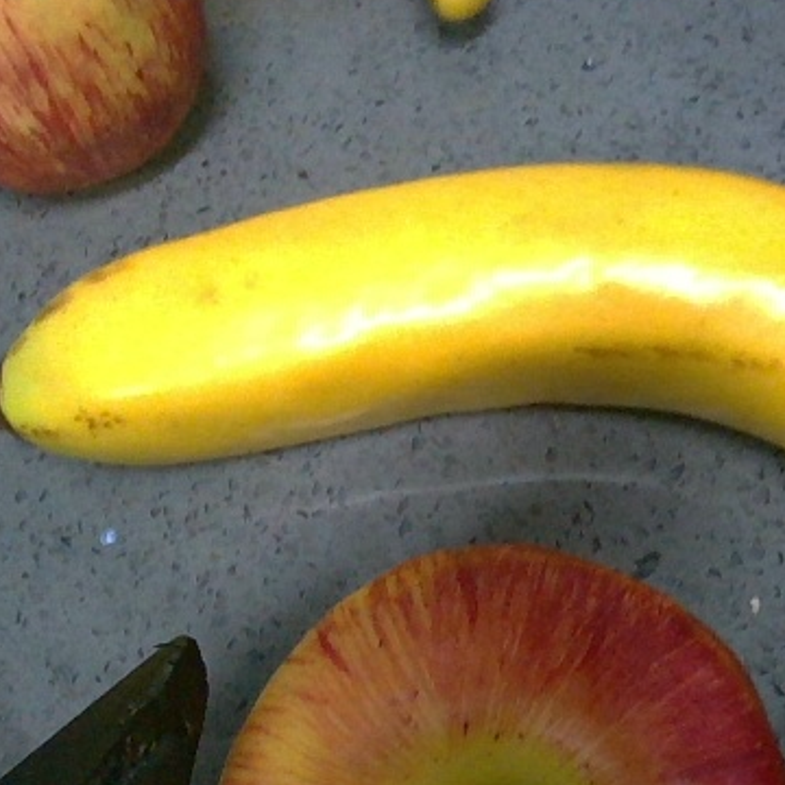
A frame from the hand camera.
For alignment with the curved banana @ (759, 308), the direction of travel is right.
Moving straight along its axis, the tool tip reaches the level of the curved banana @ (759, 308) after 48 millimetres.
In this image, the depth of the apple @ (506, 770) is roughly 84 millimetres.
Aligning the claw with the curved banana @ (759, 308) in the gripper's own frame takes 34 millimetres to the right and 25 millimetres up.
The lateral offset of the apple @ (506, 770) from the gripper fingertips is 6 millimetres to the left.
